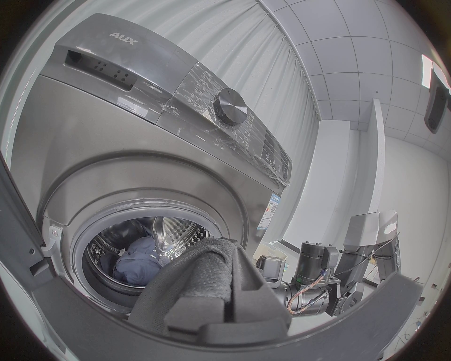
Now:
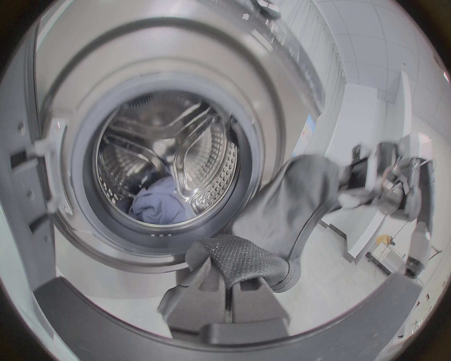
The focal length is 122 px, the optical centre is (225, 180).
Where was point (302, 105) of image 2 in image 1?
[265, 189]
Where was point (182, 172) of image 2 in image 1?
[161, 231]
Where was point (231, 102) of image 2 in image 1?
[193, 215]
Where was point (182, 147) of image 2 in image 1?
hidden
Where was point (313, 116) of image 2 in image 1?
[278, 192]
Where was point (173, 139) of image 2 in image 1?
hidden
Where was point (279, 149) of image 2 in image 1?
[243, 230]
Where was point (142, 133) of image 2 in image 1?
hidden
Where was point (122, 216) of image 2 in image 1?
[110, 281]
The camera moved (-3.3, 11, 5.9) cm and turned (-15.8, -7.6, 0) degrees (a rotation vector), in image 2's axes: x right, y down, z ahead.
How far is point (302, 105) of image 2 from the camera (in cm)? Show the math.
Match in image 1: (265, 189)
Lens distortion: too large to triangulate
Depth ≈ 21.5 cm
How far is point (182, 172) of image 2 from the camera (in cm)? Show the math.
Match in image 1: (161, 231)
Lens distortion: too large to triangulate
Depth ≈ 46.4 cm
